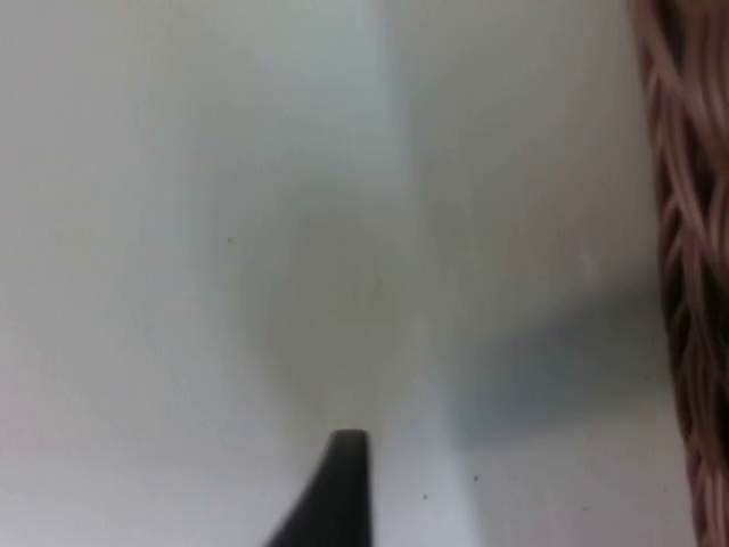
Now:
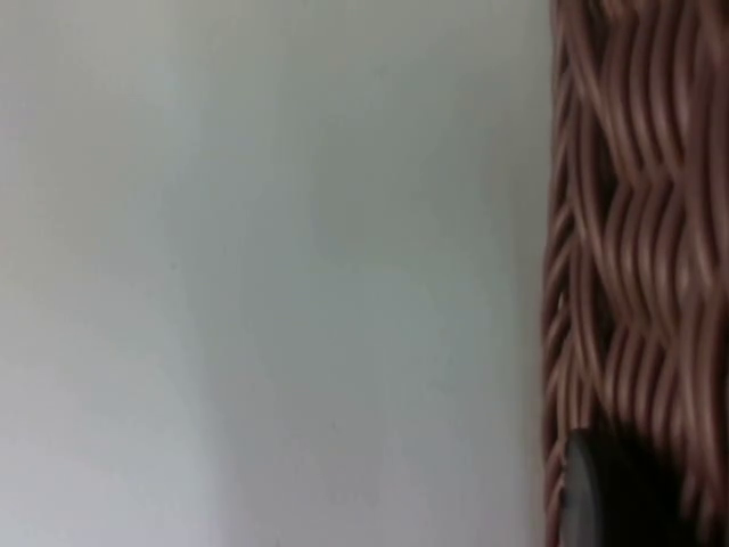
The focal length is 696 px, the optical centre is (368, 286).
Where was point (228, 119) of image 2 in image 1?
[312, 20]
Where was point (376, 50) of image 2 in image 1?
out of view
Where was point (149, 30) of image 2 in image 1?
out of view
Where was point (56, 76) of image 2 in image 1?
out of view
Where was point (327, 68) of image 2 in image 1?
out of view
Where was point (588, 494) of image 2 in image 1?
on the gripper
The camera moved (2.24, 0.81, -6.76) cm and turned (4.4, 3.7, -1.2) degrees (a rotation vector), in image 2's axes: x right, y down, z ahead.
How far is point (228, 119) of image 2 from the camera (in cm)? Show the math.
Same point in image 1: (312, 20)
Lens distortion: small
With the camera's turn undone = (312, 20) rotated by (-4.4, -3.7, 1.2) degrees = (273, 76)
Shift in x = 273 - 228 = 45 px
Pixels from centre = 273 - 368 = -95 px
Depth = (focal length * move right - pixels from centre * move ahead) / shift = (696 * 2.24 - (-95) * (-6.76)) / 45 = (1559.04 - 642.2) / 45 = 916.84 / 45 = 20.4 cm
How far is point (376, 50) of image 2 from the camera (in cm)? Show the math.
Same point in image 1: out of view, so can't triangulate
Depth by eye: about 21.4 cm
